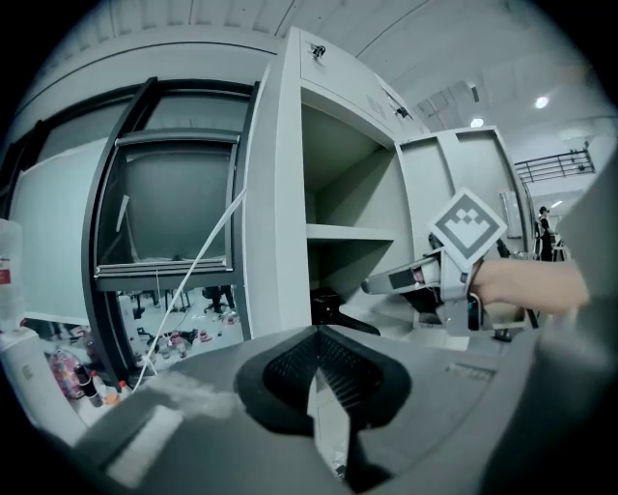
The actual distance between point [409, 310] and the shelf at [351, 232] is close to 23.3 centimetres.
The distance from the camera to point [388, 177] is 31.5 centimetres.
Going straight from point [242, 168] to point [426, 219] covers 87.4 centimetres.
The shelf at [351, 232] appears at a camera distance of 23.7 centimetres.
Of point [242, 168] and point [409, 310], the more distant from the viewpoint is point [242, 168].
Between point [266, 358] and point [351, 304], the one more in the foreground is point [266, 358].
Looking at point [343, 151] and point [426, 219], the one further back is point [343, 151].
